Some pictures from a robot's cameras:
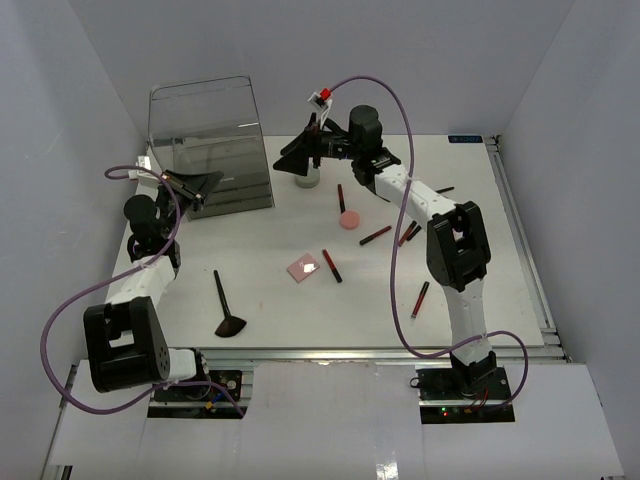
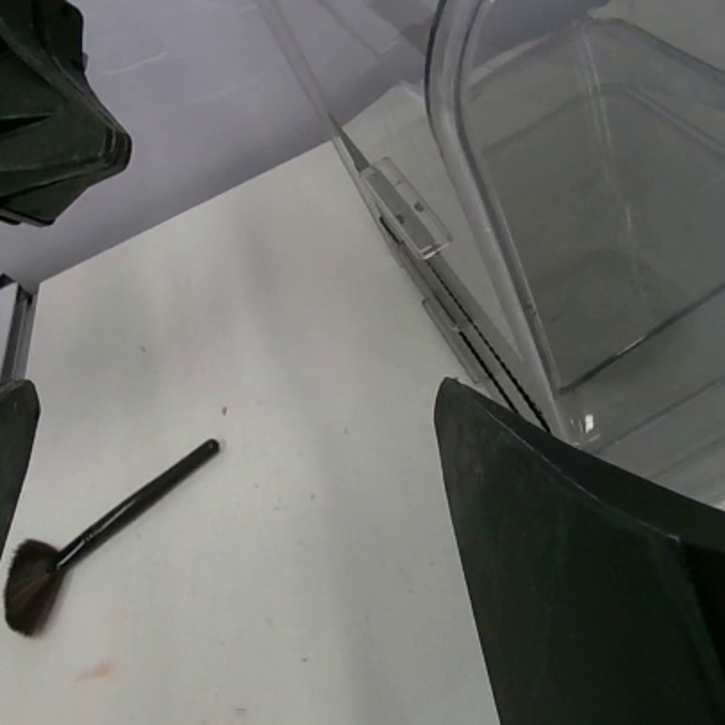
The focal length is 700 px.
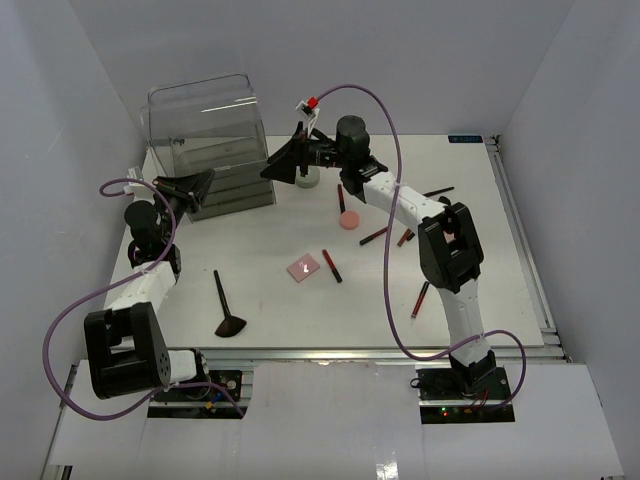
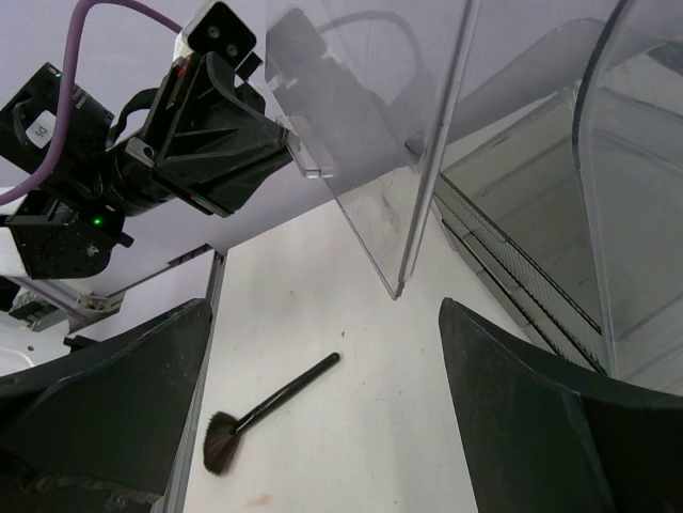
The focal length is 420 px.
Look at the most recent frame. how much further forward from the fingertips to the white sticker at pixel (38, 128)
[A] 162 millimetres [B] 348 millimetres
A
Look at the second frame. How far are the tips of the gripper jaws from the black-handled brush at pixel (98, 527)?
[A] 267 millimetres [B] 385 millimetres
B
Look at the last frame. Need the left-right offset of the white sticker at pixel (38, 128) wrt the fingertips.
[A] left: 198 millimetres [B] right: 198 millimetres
A
